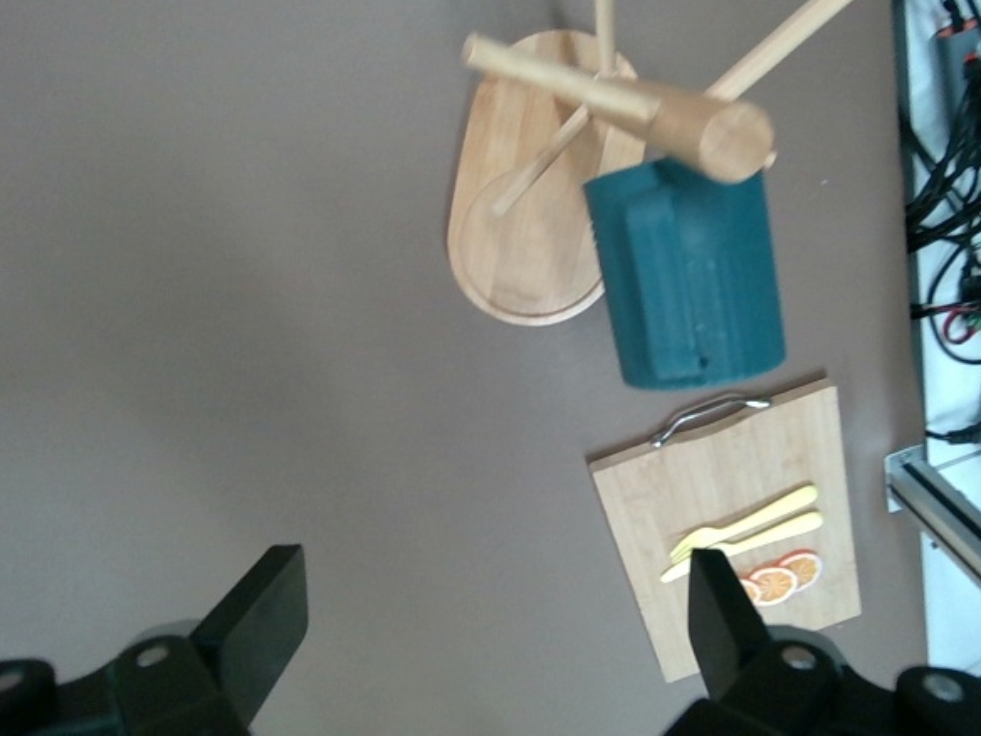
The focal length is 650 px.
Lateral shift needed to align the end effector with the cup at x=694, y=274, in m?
0.071 meters to the right

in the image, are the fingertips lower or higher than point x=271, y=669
higher

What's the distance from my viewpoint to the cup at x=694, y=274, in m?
0.253 meters

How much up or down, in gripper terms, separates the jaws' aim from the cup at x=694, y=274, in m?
0.080 meters up

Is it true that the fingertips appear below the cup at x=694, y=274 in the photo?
yes

